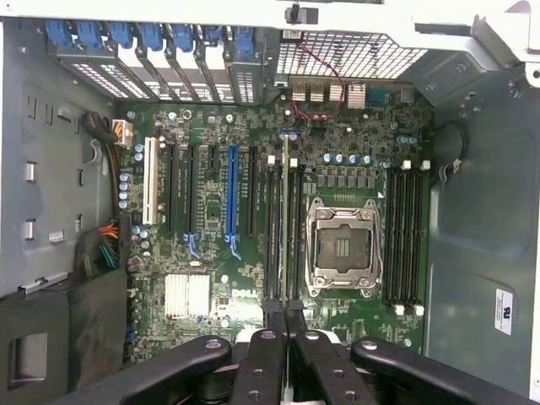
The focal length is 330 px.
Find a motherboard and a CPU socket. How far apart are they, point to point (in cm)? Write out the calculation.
Motherboard: pixel (254, 204), depth: about 34.6 cm
CPU socket: pixel (342, 235), depth: about 34.8 cm
Offset across the image: about 9.7 cm
Depth offset = 34.8 - 34.6 = 0.2 cm
Distance = sqrt(offset across the image^2 + depth offset^2) = sqrt(9.7^2 + 0.2^2) = 9.7 cm
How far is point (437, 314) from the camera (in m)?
0.337
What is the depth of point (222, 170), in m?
0.345
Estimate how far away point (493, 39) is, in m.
0.207
